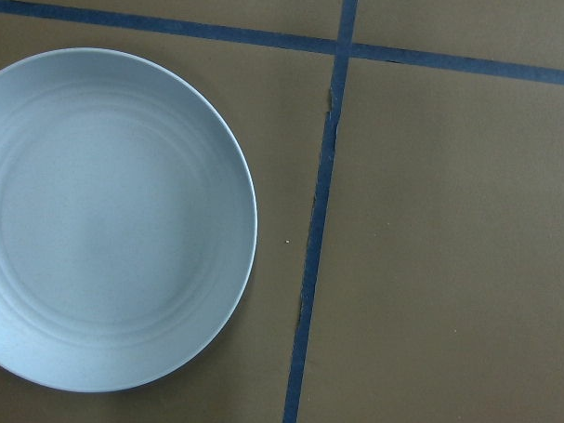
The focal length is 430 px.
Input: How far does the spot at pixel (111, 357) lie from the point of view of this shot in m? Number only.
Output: 0.30
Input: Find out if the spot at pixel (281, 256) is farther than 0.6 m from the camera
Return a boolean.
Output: False
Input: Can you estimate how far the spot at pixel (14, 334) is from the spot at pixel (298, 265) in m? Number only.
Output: 0.20
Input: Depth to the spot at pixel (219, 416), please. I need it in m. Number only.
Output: 0.31
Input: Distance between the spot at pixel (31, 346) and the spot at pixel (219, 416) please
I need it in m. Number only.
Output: 0.14
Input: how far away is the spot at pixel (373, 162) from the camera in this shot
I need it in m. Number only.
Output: 0.31
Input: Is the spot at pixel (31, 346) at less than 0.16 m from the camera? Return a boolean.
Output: False
